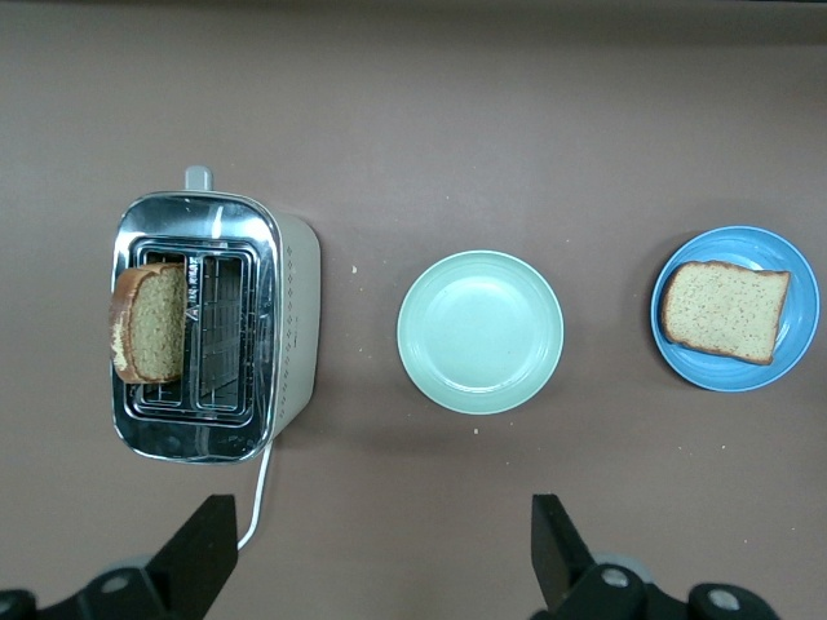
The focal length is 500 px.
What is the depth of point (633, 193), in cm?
60.4
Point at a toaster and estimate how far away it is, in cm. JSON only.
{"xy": [295, 311], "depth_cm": 50.0}
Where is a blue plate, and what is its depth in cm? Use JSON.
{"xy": [804, 311], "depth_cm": 59.2}
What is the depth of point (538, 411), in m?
0.631
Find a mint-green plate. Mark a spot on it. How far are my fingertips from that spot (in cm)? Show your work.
Where the fingertips would meet: at (386, 505), depth ≈ 16.4 cm
Mint-green plate: at (478, 331), depth ≈ 61.6 cm
Forward = object depth - fingertip depth = 61.6 - 16.4 = 45.2 cm
Right of the fingertips ≈ 8.5 cm
Down from the fingertips ≈ -4.3 cm
Total distance = √(forward² + right² + down²) = √(45.2² + 8.5² + (-4.3)²) = 46.2 cm
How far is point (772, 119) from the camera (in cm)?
59.2
